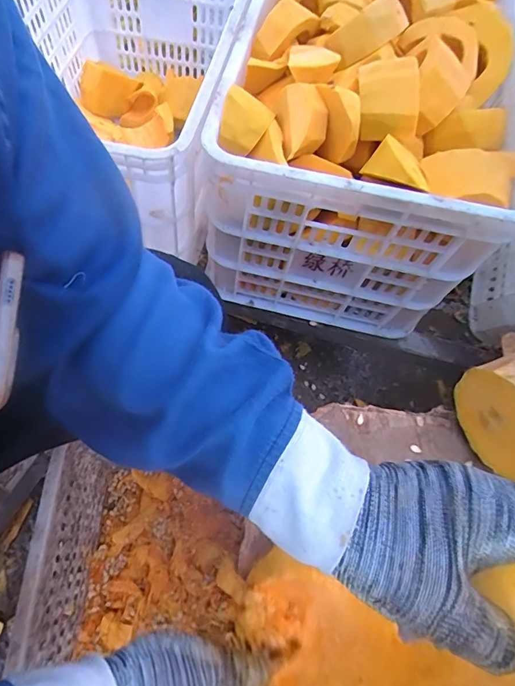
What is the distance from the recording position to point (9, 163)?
17.3cm

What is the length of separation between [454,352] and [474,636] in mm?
545

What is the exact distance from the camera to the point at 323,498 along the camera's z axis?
0.705ft

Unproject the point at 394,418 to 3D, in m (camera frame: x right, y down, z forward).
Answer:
(0.138, 0.077, 0.458)

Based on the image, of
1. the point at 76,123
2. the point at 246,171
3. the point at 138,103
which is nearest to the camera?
the point at 76,123

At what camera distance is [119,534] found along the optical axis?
0.622 m

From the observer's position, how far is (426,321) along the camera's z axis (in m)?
0.931

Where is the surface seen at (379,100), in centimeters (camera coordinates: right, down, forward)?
(11.9, -24.4, 41.9)

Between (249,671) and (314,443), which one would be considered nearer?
(314,443)

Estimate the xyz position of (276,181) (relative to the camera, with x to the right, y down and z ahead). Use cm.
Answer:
(1.6, -16.0, 40.3)

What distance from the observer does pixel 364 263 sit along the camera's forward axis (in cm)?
50.9

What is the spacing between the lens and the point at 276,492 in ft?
0.717

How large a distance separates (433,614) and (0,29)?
315 millimetres

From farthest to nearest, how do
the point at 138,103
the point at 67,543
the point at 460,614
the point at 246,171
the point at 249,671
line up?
1. the point at 138,103
2. the point at 67,543
3. the point at 246,171
4. the point at 249,671
5. the point at 460,614

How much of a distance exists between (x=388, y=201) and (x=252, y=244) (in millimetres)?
173

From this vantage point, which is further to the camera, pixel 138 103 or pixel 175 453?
pixel 138 103

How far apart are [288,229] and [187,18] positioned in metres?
0.512

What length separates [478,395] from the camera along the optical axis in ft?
1.370

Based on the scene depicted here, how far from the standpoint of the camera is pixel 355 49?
0.475 metres

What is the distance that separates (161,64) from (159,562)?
2.844 ft

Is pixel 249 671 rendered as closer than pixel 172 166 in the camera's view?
Yes

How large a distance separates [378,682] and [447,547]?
160 millimetres

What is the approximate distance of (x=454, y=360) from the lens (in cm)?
67.5
